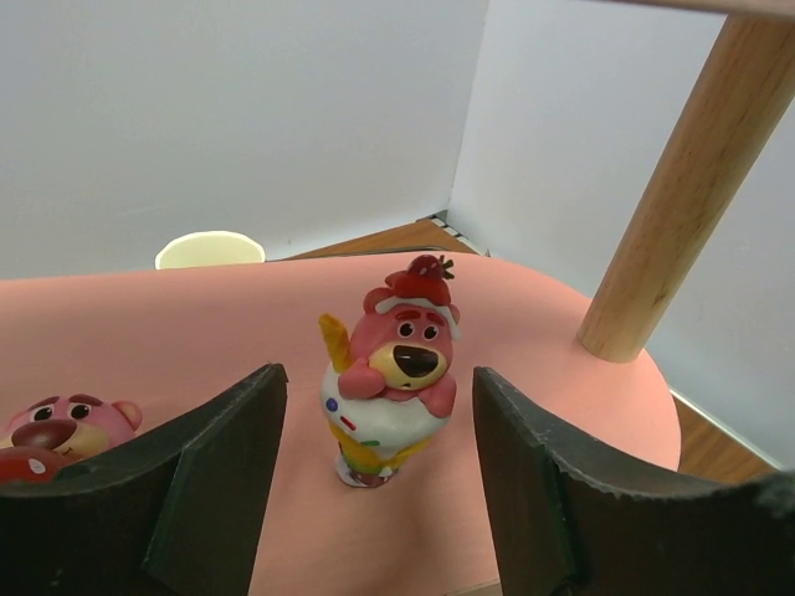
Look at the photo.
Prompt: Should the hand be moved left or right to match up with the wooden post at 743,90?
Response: right

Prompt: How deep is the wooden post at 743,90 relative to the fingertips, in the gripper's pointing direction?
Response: 7.2 cm

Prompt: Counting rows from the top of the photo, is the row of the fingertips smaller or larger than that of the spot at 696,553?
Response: smaller

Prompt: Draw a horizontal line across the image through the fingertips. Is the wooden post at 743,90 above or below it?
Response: above

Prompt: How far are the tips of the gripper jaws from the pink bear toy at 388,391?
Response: 2.1 cm

